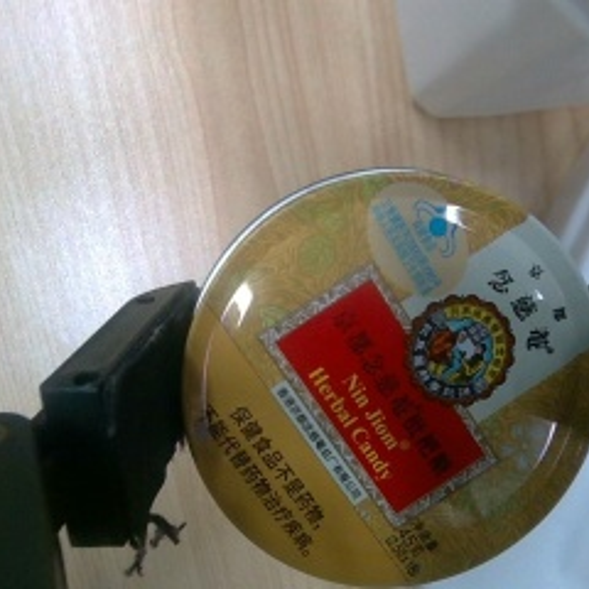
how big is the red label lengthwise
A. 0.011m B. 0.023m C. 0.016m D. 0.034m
D
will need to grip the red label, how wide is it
0.014m
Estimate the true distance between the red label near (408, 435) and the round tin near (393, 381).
0.009m
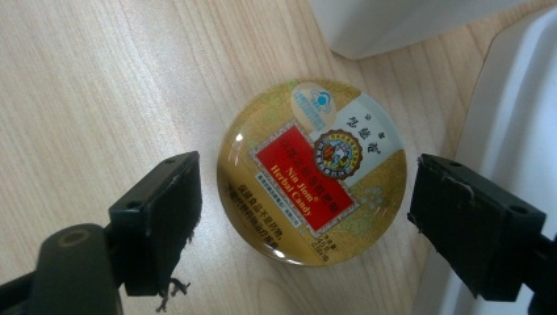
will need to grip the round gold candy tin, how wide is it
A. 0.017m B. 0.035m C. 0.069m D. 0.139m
C
